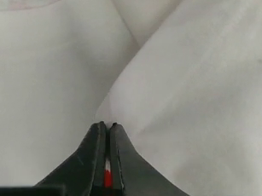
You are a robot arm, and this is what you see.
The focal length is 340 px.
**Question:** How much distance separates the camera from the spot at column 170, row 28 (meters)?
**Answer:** about 0.169 m

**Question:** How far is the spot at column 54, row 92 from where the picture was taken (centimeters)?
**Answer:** about 18.2 cm

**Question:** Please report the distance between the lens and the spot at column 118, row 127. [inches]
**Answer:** about 5.4 in

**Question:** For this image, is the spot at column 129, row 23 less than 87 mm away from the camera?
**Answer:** no

